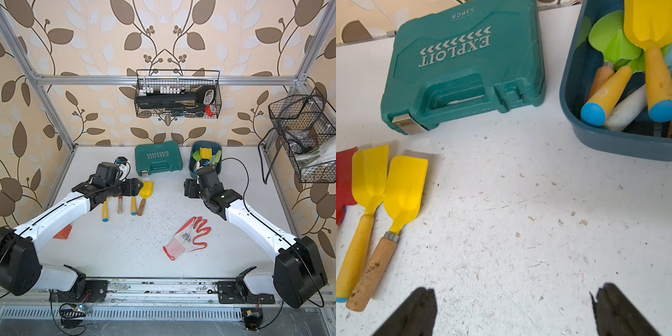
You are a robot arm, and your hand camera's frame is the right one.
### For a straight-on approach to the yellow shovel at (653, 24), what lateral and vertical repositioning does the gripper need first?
Right: 17.3cm; up: 10.6cm

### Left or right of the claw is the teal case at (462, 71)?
Left

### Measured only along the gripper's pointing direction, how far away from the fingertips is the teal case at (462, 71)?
28.1cm

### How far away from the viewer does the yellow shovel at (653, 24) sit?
28.7cm

